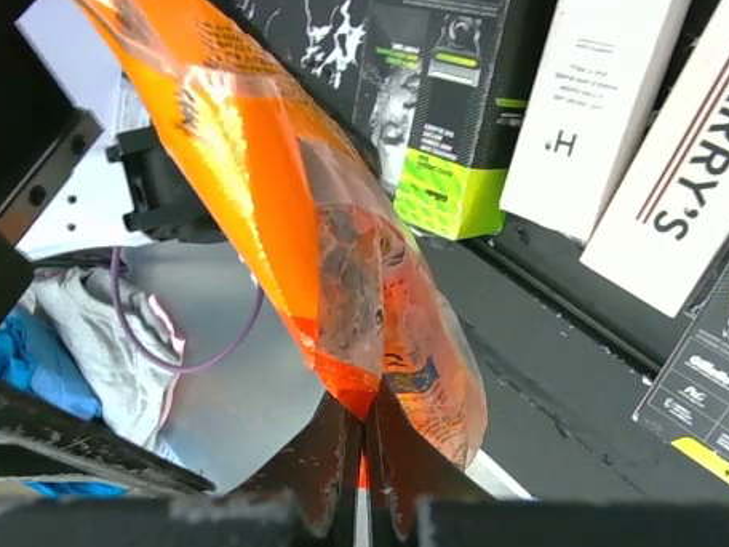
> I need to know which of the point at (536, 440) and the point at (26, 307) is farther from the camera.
My answer is the point at (26, 307).
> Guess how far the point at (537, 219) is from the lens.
34.7cm.
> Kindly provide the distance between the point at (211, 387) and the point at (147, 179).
It's about 32.7cm.
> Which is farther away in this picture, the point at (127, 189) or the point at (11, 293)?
It would be the point at (127, 189).
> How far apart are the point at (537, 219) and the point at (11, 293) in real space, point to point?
Roughly 26.5cm.
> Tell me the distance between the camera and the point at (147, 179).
Looks like 41.8cm.
